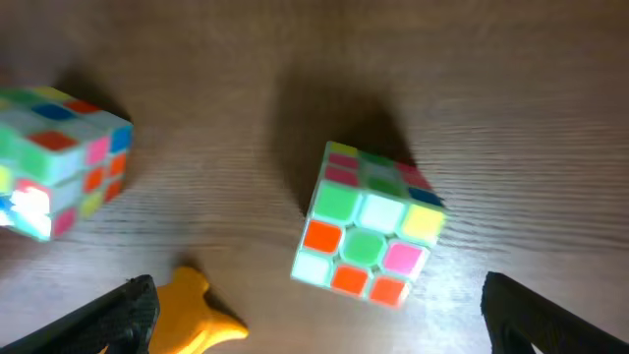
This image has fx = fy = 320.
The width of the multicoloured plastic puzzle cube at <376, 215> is 0.06 m.
